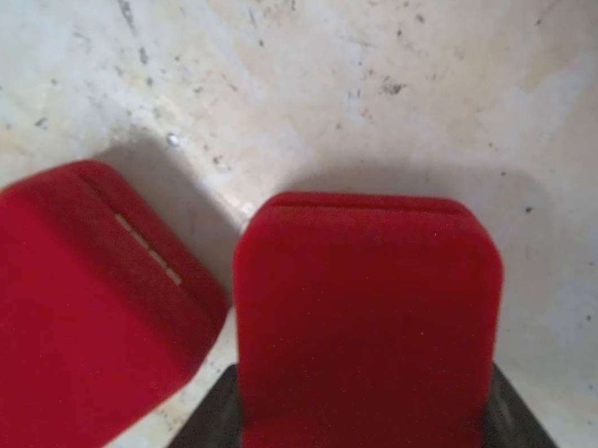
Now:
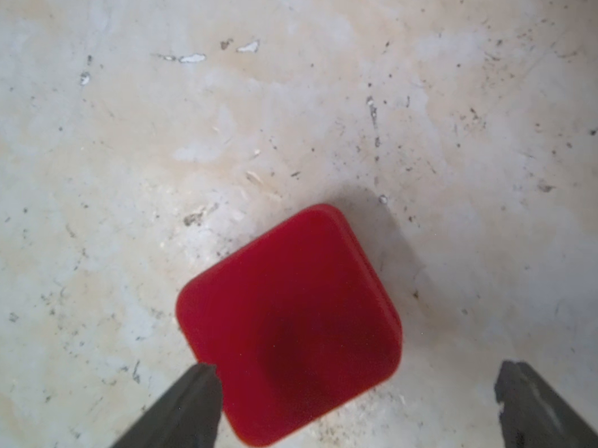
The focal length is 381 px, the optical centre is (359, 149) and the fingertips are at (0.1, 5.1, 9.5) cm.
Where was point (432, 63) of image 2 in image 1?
out of view
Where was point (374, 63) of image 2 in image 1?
out of view
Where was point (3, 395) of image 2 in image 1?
out of view
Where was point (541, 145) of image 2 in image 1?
[380, 25]
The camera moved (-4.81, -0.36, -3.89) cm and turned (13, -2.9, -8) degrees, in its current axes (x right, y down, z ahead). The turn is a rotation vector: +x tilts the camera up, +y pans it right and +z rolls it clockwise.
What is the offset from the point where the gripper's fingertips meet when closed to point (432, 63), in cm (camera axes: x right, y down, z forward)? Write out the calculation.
In image 1: out of view, so can't triangulate
Depth by eye ≈ 12.7 cm
Right of the camera ≈ 2.4 cm
Down from the camera ≈ -2.7 cm
From the fingertips = (right, down, depth) - fingertips = (2.4, -2.7, 12.7) - (0.1, 5.1, 9.5) = (2.3, -7.8, 3.2) cm
Between the fingers? no
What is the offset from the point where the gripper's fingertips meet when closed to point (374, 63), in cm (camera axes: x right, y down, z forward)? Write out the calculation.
In image 1: out of view, so can't triangulate
Depth by eye ≈ 12.9 cm
Right of the camera ≈ 0.5 cm
Down from the camera ≈ -2.7 cm
From the fingertips = (right, down, depth) - fingertips = (0.5, -2.7, 12.9) - (0.1, 5.1, 9.5) = (0.4, -7.8, 3.4) cm
Between the fingers? no
